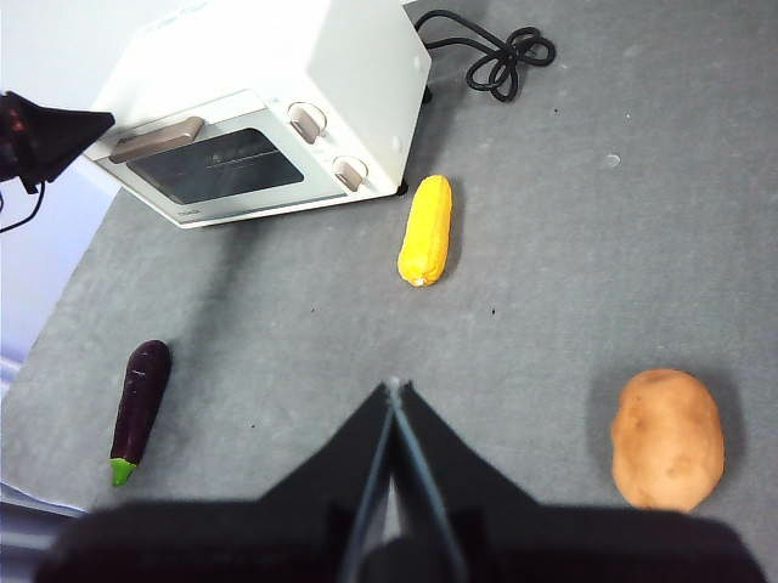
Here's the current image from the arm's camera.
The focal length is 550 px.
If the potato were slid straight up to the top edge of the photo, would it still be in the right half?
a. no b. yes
b.
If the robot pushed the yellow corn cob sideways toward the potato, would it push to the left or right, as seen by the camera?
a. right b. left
a.
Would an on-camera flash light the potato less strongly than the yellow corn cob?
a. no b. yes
a.
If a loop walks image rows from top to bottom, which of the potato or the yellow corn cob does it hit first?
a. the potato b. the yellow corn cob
b.
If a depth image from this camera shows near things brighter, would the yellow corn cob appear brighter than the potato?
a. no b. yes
a.
